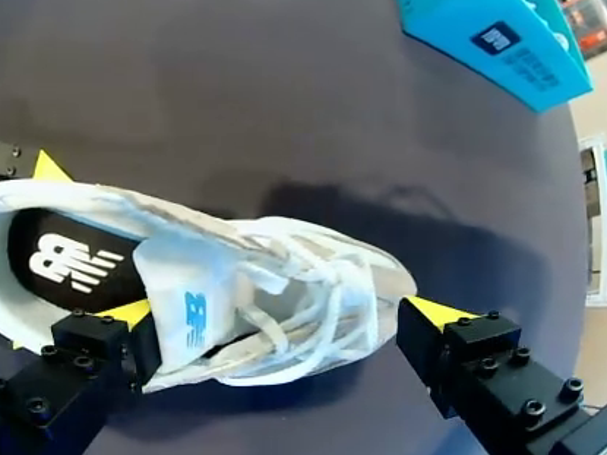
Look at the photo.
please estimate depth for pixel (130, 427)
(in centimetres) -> ~17.5 cm
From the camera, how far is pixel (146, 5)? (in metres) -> ~0.191 m
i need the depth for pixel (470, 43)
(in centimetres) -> ~29.5 cm
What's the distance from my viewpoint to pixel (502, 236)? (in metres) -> ~0.345 m
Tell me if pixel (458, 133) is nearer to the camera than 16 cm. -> no
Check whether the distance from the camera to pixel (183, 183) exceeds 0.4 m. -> no
